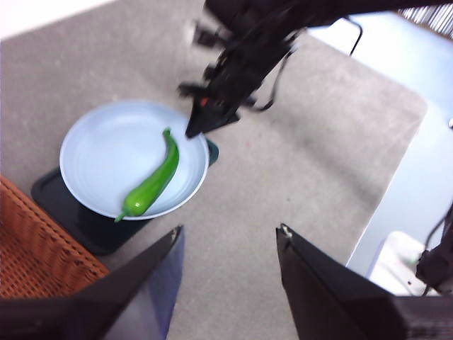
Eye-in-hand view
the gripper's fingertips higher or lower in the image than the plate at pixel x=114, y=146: lower
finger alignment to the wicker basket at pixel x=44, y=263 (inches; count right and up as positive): (-9.1, -7.0)
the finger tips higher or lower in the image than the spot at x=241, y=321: higher
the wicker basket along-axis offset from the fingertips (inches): 8.6
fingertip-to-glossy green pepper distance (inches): 12.8
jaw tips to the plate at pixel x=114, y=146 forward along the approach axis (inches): 14.6
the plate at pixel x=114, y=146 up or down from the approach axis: down
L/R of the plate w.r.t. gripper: left
